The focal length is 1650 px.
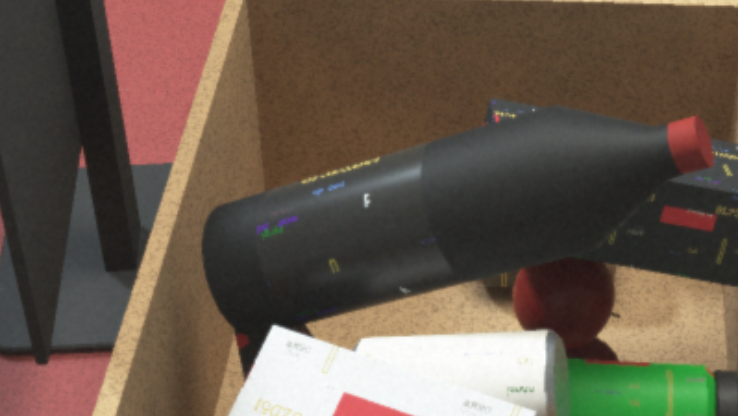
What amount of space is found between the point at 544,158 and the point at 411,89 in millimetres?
385

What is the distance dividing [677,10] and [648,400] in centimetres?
35.5

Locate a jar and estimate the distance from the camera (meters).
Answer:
(651, 413), 0.995 meters

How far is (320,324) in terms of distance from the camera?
4.244 ft

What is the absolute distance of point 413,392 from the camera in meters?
0.935

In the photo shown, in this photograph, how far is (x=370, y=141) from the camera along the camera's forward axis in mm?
1346

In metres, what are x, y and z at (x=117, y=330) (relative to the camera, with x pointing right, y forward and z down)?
(-0.196, 1.286, 0.095)

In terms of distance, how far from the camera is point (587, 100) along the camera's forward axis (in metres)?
1.293

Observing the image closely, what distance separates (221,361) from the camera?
1241 mm

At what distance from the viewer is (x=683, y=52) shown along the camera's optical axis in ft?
4.112

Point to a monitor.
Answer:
(49,54)

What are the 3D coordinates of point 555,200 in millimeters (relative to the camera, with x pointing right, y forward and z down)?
(104, 931, -4)

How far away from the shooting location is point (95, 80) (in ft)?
3.966

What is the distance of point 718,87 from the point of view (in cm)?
127.1

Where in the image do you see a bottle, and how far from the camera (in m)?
[439, 215], 0.959 m
